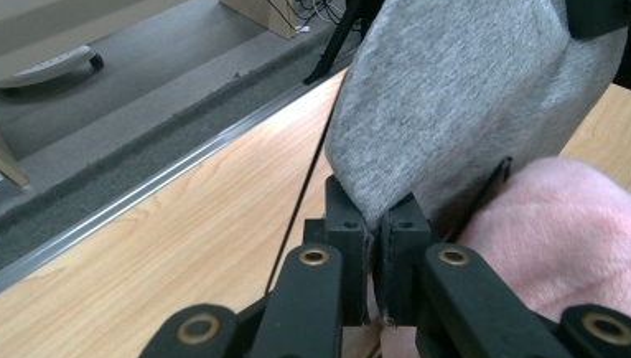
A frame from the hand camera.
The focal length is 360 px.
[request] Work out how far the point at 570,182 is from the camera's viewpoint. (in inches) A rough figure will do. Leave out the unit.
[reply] 5
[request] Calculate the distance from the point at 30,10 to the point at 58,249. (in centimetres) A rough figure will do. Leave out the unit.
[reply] 64
